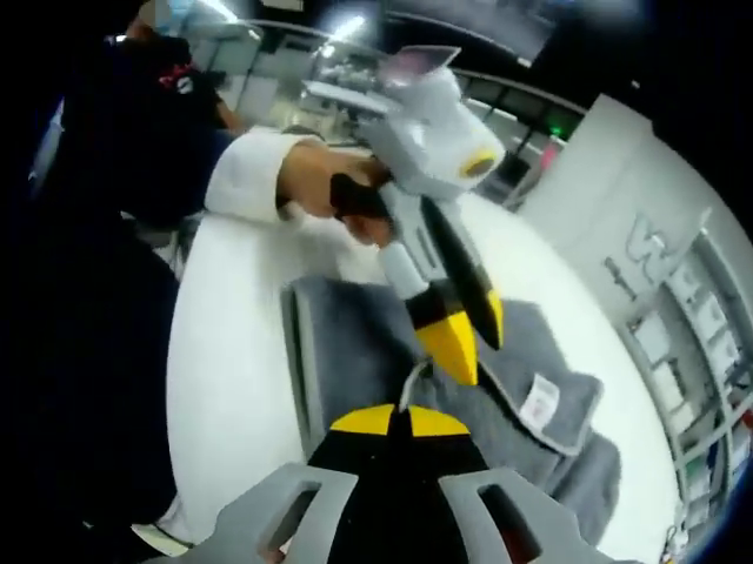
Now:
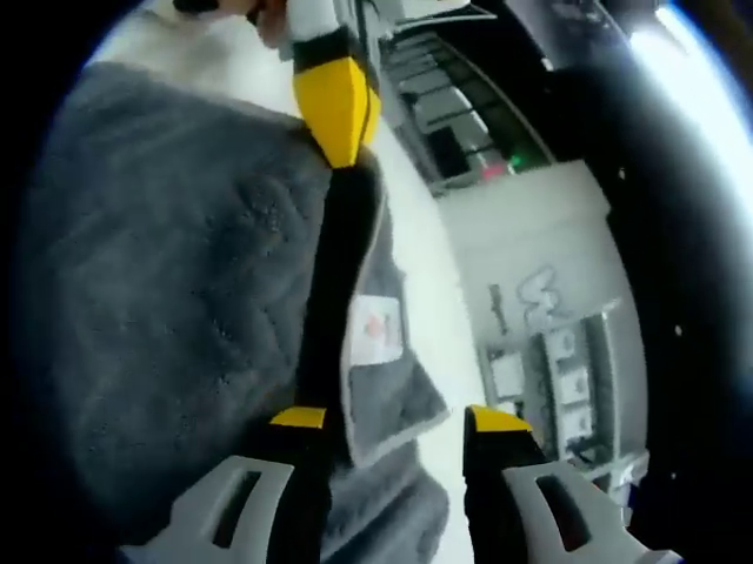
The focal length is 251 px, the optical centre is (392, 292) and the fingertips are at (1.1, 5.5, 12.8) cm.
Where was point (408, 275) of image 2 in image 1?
[535, 301]
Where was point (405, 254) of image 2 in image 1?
[521, 281]
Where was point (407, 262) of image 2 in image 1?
[532, 291]
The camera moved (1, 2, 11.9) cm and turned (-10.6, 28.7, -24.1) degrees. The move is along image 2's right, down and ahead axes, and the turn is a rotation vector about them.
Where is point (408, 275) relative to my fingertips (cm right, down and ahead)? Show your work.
Same point in image 1: (535, 301)
Lens distortion: too large to triangulate
Depth ≈ 34.7 cm
Right of the camera = (x − centre x) × depth ÷ focal length = (408 − 392) × 34.7 ÷ 251 = 2.2 cm
Down from the camera = (y − centre y) × depth ÷ focal length = (275 − 292) × 34.7 ÷ 251 = -2.4 cm
Offset = (right, down, depth) − fingertips = (2.2, -2.4, 34.7) − (1.1, 5.5, 12.8) = (1.1, -7.9, 21.9) cm
Would the fingertips close on that exact spot? no
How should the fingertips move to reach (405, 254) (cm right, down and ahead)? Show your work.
Same point in image 1: (521, 281)
Lens distortion: too large to triangulate
Depth ≈ 36.4 cm
Right of the camera = (x − centre x) × depth ÷ focal length = (405 − 392) × 36.4 ÷ 251 = 1.9 cm
Down from the camera = (y − centre y) × depth ÷ focal length = (254 − 292) × 36.4 ÷ 251 = -5.5 cm
Offset = (right, down, depth) − fingertips = (1.9, -5.5, 36.4) − (1.1, 5.5, 12.8) = (0.8, -11.0, 23.6) cm
Would the fingertips close on that exact spot? no
